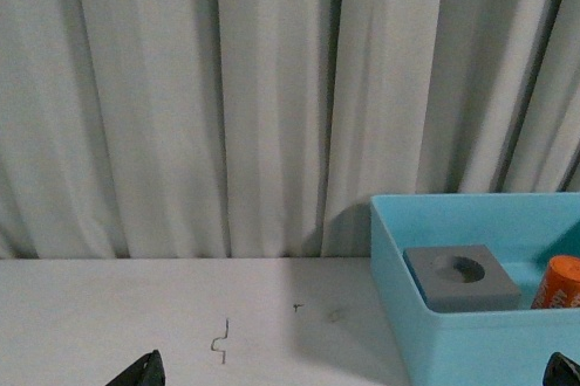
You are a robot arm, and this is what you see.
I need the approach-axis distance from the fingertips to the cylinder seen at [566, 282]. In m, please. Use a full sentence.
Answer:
The gripper's remaining advance to be level with the cylinder seen at [566, 282] is 0.29 m.
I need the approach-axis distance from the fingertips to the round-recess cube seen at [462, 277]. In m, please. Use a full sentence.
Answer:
The gripper's remaining advance to be level with the round-recess cube seen at [462, 277] is 0.32 m.
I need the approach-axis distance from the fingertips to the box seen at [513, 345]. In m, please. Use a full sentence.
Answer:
The gripper's remaining advance to be level with the box seen at [513, 345] is 0.23 m.
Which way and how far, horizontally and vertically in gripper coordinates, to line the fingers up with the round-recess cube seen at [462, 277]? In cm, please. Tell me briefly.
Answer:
It's 15 cm to the right and 18 cm down.
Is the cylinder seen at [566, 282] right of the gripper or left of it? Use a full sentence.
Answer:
With respect to the fingers, the cylinder seen at [566, 282] is located on the right.
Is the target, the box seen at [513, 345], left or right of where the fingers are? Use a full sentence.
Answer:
For alignment with the box seen at [513, 345], the direction of travel is right.
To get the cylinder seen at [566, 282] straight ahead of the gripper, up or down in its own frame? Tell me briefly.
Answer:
Go down.
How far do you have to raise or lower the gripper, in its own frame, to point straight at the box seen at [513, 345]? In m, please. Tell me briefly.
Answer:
Move 0.19 m down.
